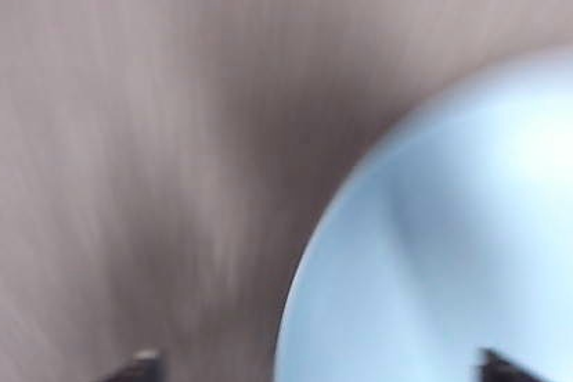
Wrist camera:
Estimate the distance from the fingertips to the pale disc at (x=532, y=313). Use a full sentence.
The Euclidean distance from the gripper fingertips to the pale disc at (x=532, y=313) is 0.135 metres.

